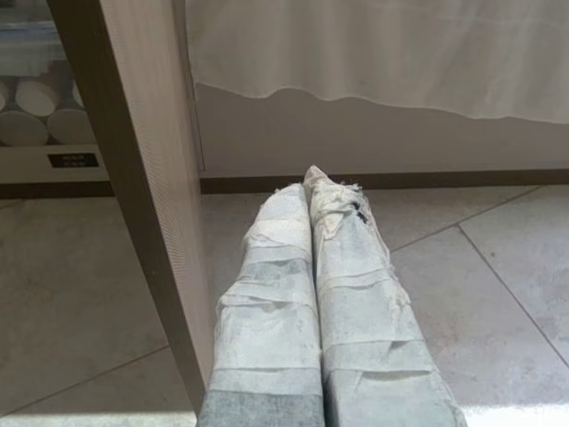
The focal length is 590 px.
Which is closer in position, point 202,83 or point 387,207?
point 202,83

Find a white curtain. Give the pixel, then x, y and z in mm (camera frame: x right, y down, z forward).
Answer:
(497,8), at (241, -231, 681)

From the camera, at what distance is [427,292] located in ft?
2.894

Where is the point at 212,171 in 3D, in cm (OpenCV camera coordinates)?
(-11.5, -6.5, 92.6)

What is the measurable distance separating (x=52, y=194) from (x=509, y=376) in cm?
75.2

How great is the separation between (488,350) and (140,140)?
28.42 inches

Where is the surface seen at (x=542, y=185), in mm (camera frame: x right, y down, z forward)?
(432, -46, 1004)

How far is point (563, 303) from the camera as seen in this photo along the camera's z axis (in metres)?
0.878

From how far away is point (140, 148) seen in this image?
234 millimetres

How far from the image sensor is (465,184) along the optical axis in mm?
992

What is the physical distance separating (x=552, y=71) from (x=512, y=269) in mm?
305

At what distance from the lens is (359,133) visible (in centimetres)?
87.1

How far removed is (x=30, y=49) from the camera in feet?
2.441

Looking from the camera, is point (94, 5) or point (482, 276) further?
point (482, 276)

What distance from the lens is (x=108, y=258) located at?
2.933ft

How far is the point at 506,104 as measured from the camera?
2.640 feet

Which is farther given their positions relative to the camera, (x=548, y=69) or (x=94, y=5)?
(x=548, y=69)

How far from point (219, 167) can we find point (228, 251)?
132mm
